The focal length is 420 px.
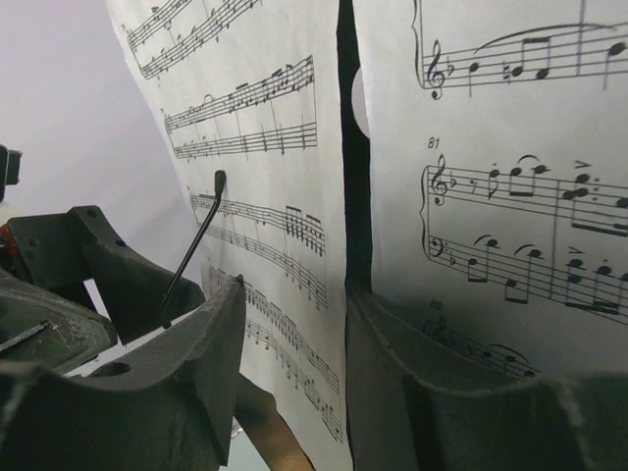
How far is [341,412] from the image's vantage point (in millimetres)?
158

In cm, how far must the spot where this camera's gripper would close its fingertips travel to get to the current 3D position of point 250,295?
8.3

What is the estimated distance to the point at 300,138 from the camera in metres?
0.143

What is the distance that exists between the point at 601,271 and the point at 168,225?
29.37 inches

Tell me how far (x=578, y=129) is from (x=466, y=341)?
58 mm

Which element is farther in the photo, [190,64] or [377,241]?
[190,64]

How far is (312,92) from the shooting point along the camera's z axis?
0.427 ft

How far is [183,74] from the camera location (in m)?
0.215

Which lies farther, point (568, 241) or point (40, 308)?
point (40, 308)

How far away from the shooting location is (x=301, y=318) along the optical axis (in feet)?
0.579

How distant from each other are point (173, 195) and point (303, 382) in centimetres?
62.3

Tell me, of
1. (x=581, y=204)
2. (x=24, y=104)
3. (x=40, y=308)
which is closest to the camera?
(x=581, y=204)

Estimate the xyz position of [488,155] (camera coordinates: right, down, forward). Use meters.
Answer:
(0.035, -0.016, 0.087)

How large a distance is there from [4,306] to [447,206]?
0.214 metres

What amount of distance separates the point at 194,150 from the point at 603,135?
21.0 cm

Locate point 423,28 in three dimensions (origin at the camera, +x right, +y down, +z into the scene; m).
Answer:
(0.023, -0.044, 0.090)

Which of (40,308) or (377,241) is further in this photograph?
(40,308)

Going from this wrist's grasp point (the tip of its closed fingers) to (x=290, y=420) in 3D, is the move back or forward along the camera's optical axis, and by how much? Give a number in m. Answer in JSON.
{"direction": "forward", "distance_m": 0.058}

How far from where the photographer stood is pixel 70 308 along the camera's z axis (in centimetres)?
19.0

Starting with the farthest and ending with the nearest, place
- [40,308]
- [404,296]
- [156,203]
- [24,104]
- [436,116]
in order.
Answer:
[156,203]
[24,104]
[40,308]
[404,296]
[436,116]

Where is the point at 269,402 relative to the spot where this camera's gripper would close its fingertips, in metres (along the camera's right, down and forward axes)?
(-0.016, 0.073, 0.077)

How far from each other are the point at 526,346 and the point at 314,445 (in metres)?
0.124

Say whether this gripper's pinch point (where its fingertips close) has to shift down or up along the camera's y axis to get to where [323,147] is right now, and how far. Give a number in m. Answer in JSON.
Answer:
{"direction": "up", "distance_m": 0.044}

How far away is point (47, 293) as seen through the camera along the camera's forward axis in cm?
19.8

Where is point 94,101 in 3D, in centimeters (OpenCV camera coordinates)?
(-34.2, -20.9, 64.1)

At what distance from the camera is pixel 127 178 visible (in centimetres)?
69.6

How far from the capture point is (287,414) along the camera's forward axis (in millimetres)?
210
